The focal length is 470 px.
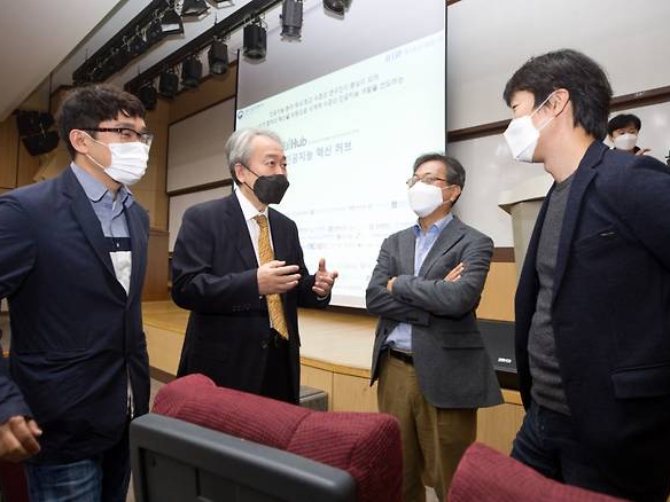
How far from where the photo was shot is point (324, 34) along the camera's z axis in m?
3.98

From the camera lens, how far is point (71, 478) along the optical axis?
1.02 metres

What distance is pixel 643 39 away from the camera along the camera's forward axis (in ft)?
9.20

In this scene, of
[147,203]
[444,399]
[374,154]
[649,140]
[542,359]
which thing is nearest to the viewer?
[542,359]

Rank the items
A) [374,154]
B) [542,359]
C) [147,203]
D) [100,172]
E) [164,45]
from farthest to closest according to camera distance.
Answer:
[147,203], [164,45], [374,154], [100,172], [542,359]

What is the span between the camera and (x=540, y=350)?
1.06 metres

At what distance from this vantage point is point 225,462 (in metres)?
0.54

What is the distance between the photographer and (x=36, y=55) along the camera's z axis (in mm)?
4260

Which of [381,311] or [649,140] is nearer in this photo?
[381,311]

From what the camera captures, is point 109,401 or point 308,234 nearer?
point 109,401

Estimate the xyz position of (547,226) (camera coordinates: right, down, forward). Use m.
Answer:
(0.50, -0.06, 1.12)

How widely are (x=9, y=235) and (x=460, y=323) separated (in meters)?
1.32

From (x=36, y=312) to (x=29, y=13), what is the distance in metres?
3.62

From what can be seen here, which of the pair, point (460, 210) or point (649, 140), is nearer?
point (649, 140)

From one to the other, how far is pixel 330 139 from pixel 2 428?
10.6 ft

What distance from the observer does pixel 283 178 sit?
5.25ft

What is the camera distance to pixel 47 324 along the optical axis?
1028 mm

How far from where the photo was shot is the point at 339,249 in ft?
12.0

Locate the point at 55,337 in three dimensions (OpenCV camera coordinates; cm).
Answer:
(-62, 19, 103)

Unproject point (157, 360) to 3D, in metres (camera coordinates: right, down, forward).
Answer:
(-1.46, 0.90, 3.86)

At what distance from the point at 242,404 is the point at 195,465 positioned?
9cm

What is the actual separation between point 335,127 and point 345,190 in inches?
21.1

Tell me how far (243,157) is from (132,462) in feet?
3.71
